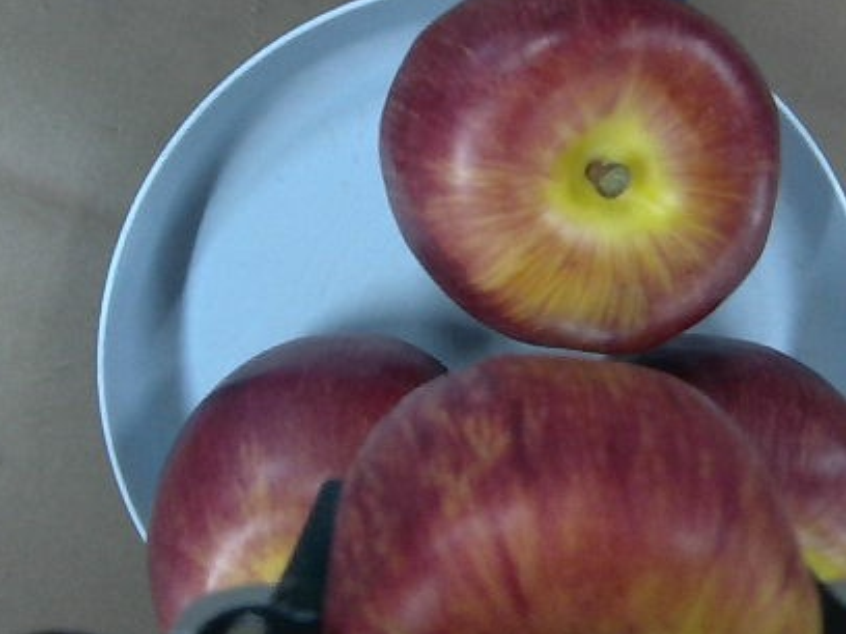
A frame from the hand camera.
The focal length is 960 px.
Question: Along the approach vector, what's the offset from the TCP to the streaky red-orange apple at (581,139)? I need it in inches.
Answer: 0.5 in

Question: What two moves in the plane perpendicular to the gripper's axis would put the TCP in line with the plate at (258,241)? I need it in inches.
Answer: left by 2.4 in and up by 1.4 in

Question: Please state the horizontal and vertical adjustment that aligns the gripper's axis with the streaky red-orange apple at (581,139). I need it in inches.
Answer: right by 0.4 in and up by 2.5 in

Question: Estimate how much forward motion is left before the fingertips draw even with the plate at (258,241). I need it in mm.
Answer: 78 mm

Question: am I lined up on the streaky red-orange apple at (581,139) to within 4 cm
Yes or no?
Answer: no

